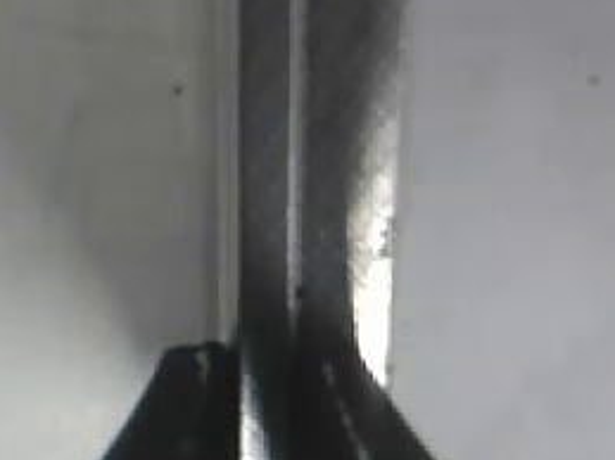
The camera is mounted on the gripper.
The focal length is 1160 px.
Depth to the spot at pixel <466, 129>, please. I need it in centimeters. No need to be exact.

Roughly 11 cm from the viewpoint.

Calculate the distance from the spot at pixel <8, 399> to the spot at pixel <611, 437>. I need it in centimeters. No need to be exact.

Around 6 cm.

If I'm looking through this camera, how far away is the spot at pixel <457, 3> in centimeters? No need to be exact.

It's roughly 11 cm from the lens.

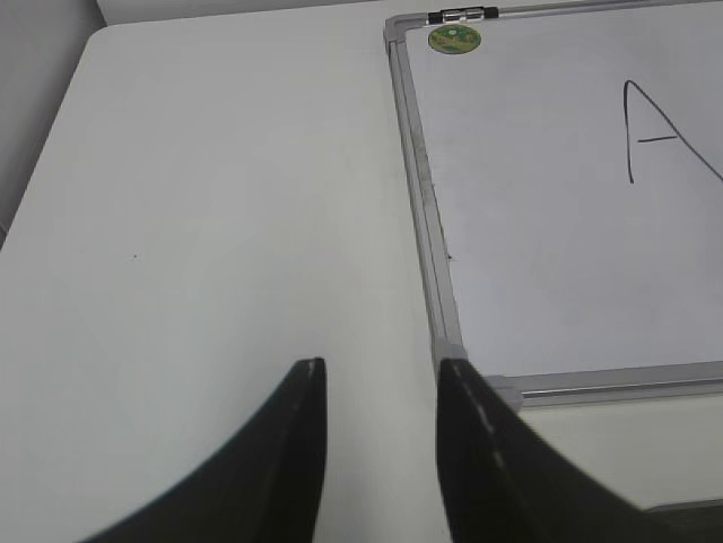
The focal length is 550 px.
Depth to the spot at pixel <61, 226>, please. I need it in centimeters. No need to be exact.

Roughly 46 cm from the viewpoint.

Calculate the distance from the spot at pixel <59, 429> to the spot at pixel <417, 269>. I need it in centimeters. No need to be exact.

Around 26 cm.

If I'm looking through this camera, how far away is the spot at pixel <655, 24> in centimeters? No need to be exact.

It's roughly 59 cm from the lens.

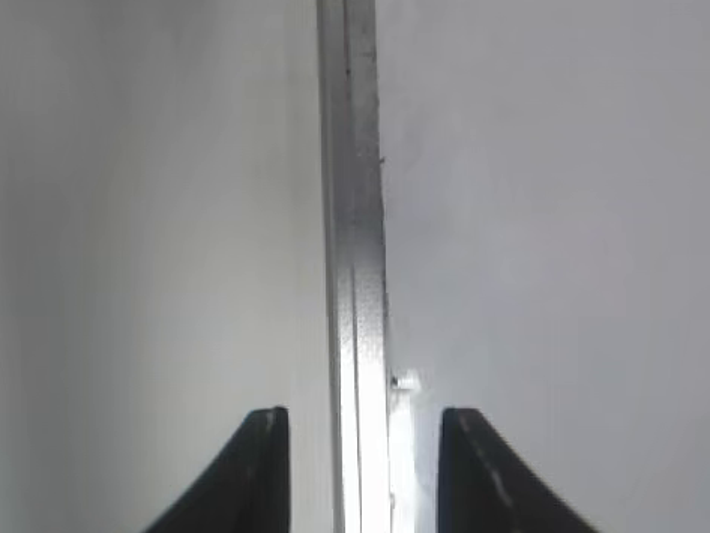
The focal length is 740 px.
Depth to the spot at pixel <703, 527>, please. I need it in centimeters. No need to be exact.

Roughly 27 cm from the viewpoint.

Calculate the distance from the spot at pixel <485, 36> to the spot at pixel <556, 431>. I need it in centimeters. No need to be exact.

Around 14 cm.

If I'm looking through this camera, how far away is the spot at pixel <421, 527> in centimeters? No need to be exact.

It's roughly 27 cm from the lens.

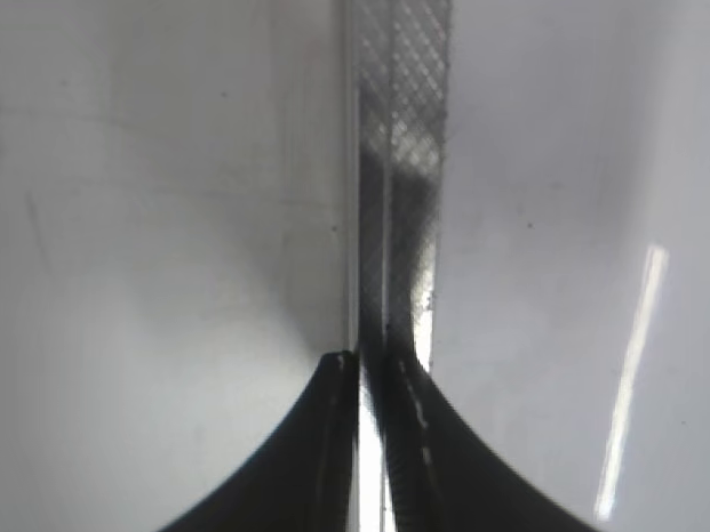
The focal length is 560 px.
Depth to the spot at pixel <125, 300>, please. I need it in centimeters. No need to be exact.

Roughly 11 cm from the viewpoint.

Calculate the distance from the spot at pixel <703, 346> to the spot at pixel <125, 300>. I need it in centimeters. No need to be exact.

Around 13 cm.

If I'm looking through this camera, how far away is the spot at pixel <129, 352> in centimeters? No need to be exact.

It's roughly 11 cm from the lens.

